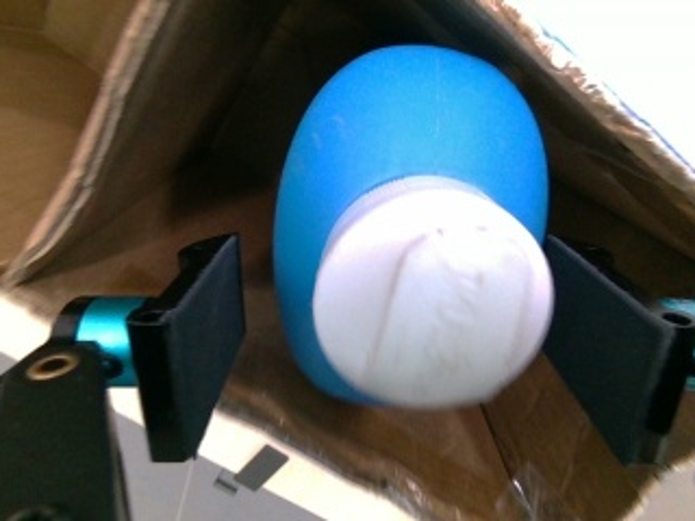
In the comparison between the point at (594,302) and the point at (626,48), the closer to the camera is the point at (594,302).
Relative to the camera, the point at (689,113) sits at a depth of twenty-four centimetres.
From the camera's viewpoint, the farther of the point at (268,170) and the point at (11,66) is the point at (268,170).
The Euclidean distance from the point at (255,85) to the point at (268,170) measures five centimetres.
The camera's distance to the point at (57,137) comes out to seventeen centimetres.
